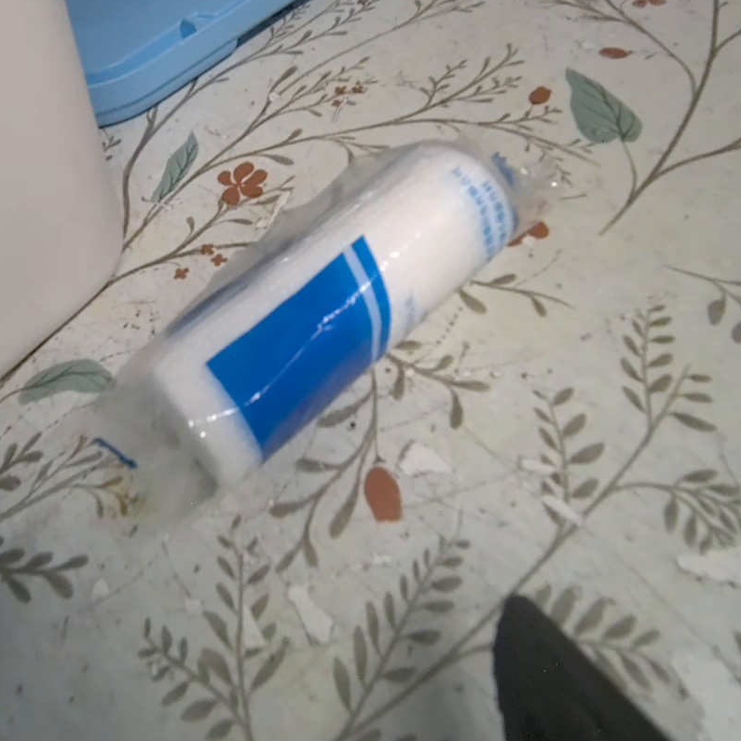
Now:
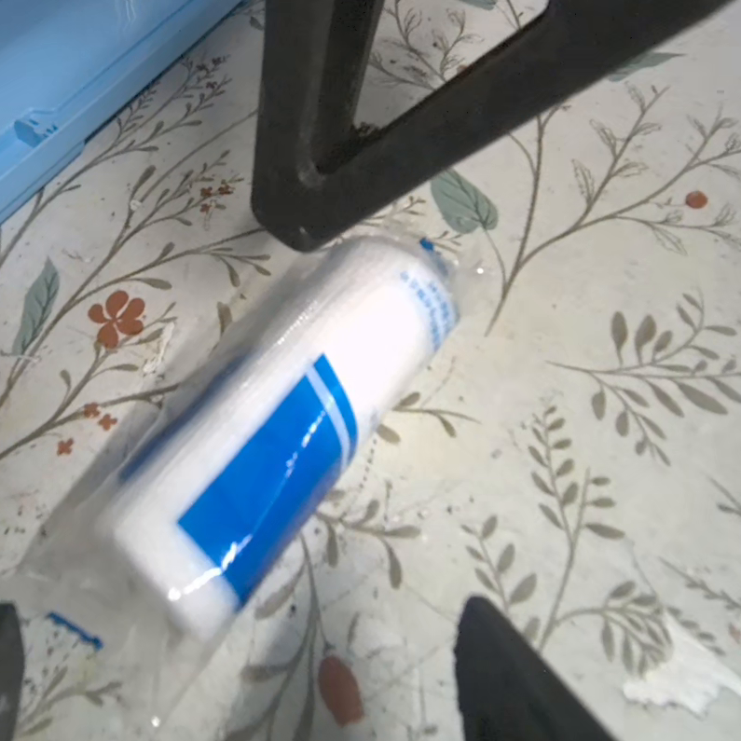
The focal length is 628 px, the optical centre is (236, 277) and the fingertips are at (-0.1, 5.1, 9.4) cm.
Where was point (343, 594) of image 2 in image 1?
[401, 423]
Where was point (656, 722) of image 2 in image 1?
[708, 594]
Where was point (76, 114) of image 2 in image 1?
[231, 11]
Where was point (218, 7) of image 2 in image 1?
out of view
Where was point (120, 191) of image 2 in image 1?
[262, 85]
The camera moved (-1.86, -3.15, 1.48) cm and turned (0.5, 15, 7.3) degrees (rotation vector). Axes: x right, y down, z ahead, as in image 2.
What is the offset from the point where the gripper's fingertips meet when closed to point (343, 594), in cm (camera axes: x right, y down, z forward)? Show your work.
Same point in image 1: (401, 423)
Lens distortion: small
With the camera's turn undone = (401, 423) rotated by (-0.5, -15, -7.3) degrees = (250, 412)
Shift in y = 412 − 594 = -182 px
Pixels from centre = 412 − 277 = 135 px
Depth = (focal length × move down − pixels from centre × move ahead) / shift = (628 × (-3.15) − 135 × 1.48) / (-182) = (-1978.2 − 199.8) / (-182) = -2178 / (-182) = 12.0 cm
Right of the camera ≈ 2.0 cm
Down from the camera ≈ 5.7 cm
Offset = (right, down, depth) − fingertips = (2.0, 5.7, 12.0) − (-0.1, 5.1, 9.4) = (2.1, 0.6, 2.6) cm
Between the fingers? no
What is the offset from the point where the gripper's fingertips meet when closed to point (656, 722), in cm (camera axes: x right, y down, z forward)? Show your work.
Same point in image 1: (708, 594)
Lens distortion: small
With the camera's turn undone = (708, 594) rotated by (-0.5, -15, -7.3) degrees = (520, 510)
Shift in y = 510 − 722 = -212 px
Pixels from centre = 510 − 277 = 233 px
Depth = (focal length × move down − pixels from centre × move ahead) / shift = (628 × (-3.15) − 233 × 1.48) / (-212) = (-1978.2 − 344.84) / (-212) = -2323.04 / (-212) = 11.0 cm
Right of the camera ≈ 7.4 cm
Down from the camera ≈ 7.3 cm
Offset = (right, down, depth) − fingertips = (7.4, 7.3, 11.0) − (-0.1, 5.1, 9.4) = (7.5, 2.2, 1.6) cm
Between the fingers? no
